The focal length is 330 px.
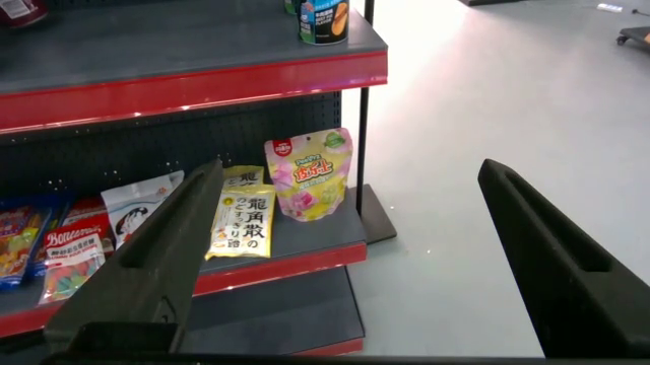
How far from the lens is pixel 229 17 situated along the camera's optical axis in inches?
20.38

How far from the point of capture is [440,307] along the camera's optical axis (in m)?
1.243

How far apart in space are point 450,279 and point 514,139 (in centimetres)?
104.1

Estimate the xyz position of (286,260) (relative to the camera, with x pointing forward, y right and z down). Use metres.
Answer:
(0.708, -0.079, 0.164)

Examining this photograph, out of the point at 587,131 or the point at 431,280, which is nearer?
the point at 431,280

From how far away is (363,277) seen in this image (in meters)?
1.325

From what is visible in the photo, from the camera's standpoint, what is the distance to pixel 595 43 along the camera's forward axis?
269.6 centimetres

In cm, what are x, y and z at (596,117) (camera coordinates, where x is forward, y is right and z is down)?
(205.9, 166.1, -39.8)

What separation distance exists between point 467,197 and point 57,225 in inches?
61.00

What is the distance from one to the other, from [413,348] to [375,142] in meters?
1.086

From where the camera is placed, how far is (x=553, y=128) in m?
1.986

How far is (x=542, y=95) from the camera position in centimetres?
220.7

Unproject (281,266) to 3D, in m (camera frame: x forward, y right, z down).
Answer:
(0.709, -0.090, 0.177)

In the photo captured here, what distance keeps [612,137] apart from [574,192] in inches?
23.79

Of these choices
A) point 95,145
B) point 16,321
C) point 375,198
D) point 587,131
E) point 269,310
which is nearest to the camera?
point 16,321

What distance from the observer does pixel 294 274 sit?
718mm

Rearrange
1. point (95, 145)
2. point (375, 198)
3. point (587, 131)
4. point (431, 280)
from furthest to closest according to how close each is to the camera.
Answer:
point (587, 131), point (375, 198), point (431, 280), point (95, 145)

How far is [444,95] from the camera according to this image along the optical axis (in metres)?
2.198

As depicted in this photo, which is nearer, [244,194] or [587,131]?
[244,194]

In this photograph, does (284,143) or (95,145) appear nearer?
(284,143)

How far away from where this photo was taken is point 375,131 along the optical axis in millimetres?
1952

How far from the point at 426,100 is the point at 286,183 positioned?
1.718 m

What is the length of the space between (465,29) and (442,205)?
6.530 feet
